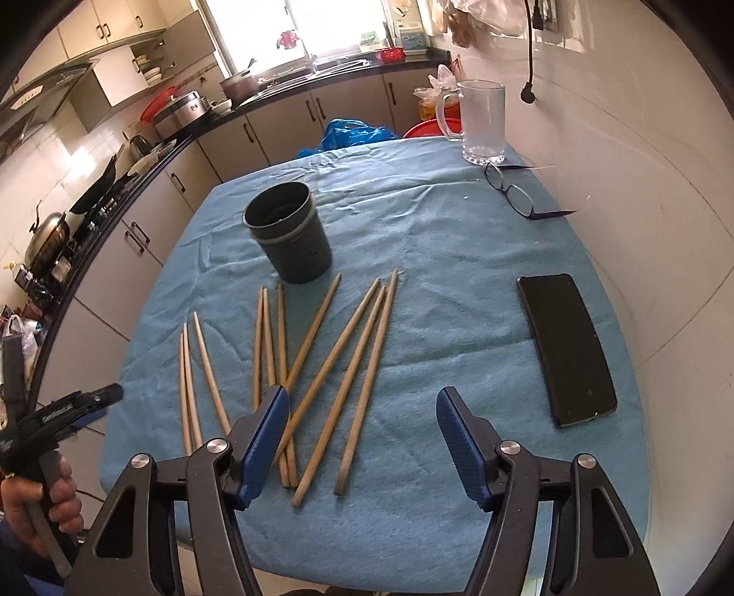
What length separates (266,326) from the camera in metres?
0.308

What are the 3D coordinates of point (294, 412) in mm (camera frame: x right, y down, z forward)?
(-64, 91, 252)

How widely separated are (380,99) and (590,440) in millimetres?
1491

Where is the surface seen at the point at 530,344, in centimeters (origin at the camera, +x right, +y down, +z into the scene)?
(16.1, 2.6, 23.5)

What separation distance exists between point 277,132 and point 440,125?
3.932 ft

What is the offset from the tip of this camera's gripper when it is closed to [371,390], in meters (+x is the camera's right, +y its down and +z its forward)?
(0.008, 0.030, 0.119)

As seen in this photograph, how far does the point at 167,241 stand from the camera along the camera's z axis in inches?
41.57

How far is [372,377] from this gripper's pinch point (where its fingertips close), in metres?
0.124

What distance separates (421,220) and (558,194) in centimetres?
41.4

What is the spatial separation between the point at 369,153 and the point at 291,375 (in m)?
0.455

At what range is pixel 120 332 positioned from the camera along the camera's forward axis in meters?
0.779

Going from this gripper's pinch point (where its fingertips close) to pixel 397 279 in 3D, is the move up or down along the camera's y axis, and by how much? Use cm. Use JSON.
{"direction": "up", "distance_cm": 7.8}

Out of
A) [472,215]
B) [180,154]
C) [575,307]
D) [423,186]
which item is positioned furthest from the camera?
[180,154]

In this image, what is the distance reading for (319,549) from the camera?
0.173 meters

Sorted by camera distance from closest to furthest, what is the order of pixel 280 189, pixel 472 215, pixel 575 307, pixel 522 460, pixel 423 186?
pixel 522 460 → pixel 575 307 → pixel 280 189 → pixel 472 215 → pixel 423 186

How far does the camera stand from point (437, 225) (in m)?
0.344

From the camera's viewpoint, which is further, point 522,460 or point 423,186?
point 423,186

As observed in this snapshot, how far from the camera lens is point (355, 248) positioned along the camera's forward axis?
0.351 m

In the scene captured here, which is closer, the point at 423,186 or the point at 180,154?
the point at 423,186

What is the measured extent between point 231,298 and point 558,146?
689 mm

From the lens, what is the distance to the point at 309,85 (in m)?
1.011

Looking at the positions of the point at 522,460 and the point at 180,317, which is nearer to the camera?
the point at 522,460

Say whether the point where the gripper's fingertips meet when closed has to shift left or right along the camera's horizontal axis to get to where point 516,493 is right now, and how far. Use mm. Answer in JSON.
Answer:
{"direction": "right", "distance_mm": 40}

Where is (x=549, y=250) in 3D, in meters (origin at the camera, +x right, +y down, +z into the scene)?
(0.233, -0.082, 0.287)

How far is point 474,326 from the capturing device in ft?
0.854

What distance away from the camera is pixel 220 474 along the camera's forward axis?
68mm
